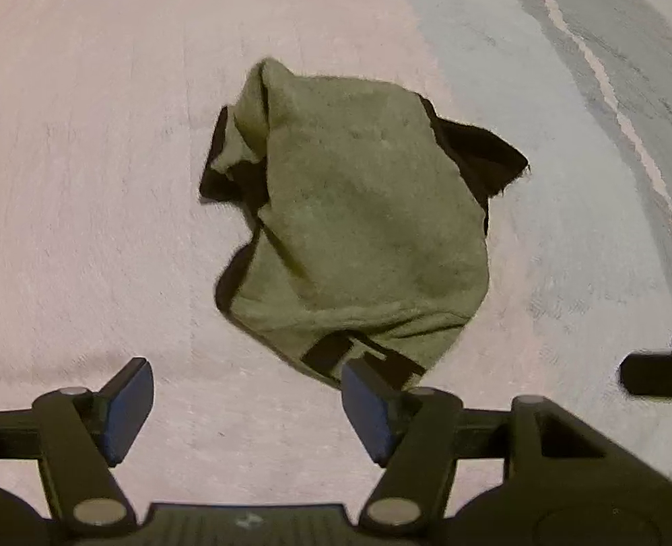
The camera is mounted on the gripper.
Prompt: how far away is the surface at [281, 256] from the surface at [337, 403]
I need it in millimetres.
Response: 126 millimetres

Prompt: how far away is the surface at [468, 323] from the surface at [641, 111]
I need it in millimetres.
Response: 457 millimetres

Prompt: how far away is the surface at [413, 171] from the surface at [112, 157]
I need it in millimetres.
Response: 290 millimetres

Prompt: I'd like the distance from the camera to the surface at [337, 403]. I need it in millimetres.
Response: 389 millimetres

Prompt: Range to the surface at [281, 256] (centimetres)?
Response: 40.0 centimetres

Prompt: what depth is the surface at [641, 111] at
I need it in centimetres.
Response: 59.9 centimetres

